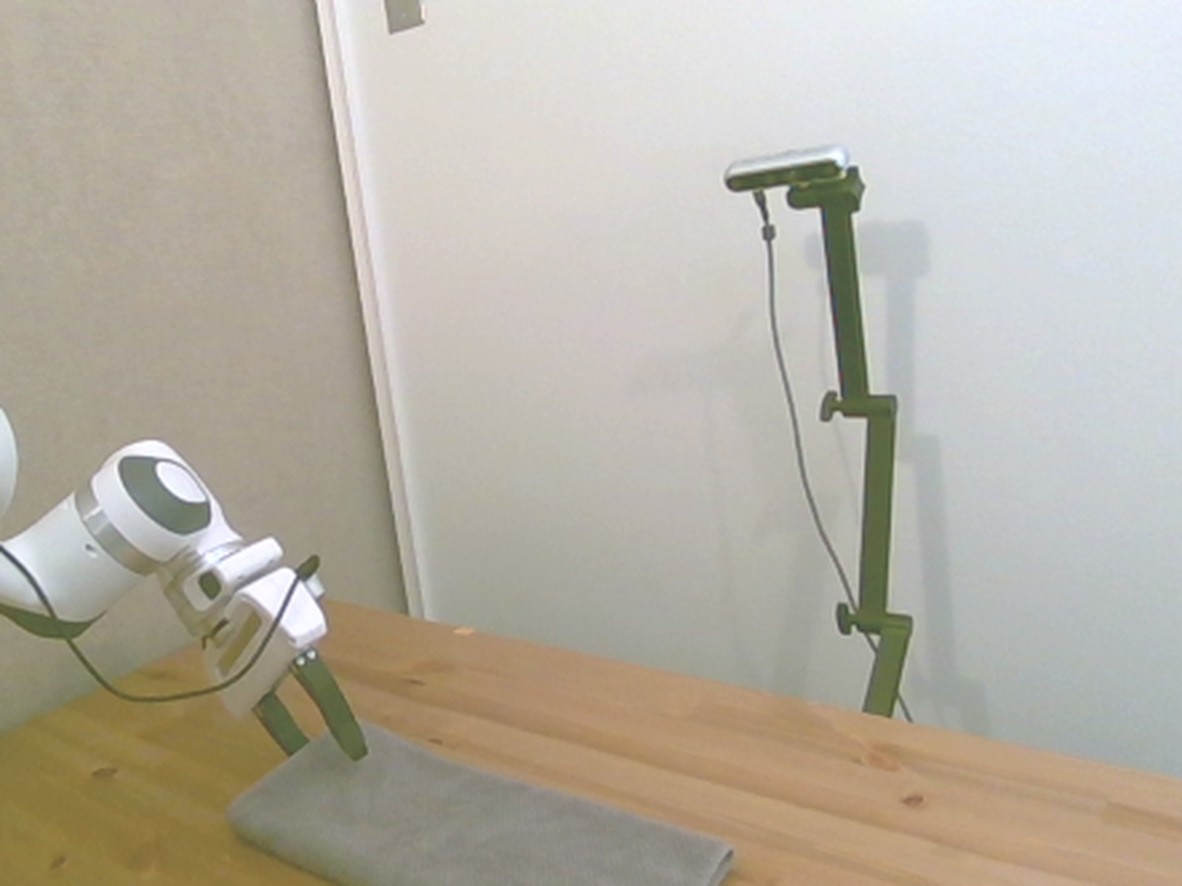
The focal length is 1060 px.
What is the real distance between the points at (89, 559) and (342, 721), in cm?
25.0
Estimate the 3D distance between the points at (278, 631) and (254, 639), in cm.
4.7
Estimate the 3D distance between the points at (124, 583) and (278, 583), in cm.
12.8
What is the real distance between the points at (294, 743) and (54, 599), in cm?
25.4
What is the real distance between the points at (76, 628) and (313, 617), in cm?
20.2
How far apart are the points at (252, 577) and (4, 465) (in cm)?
25.8
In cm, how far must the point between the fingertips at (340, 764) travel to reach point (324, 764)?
4.1
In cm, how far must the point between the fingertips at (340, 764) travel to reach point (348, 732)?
5.3
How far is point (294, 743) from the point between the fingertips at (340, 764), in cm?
5.7
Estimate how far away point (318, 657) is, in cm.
90.6
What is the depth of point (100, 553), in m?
0.86
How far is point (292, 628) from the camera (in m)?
0.87
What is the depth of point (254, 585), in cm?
88.3
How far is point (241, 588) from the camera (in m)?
0.89
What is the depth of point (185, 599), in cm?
93.4
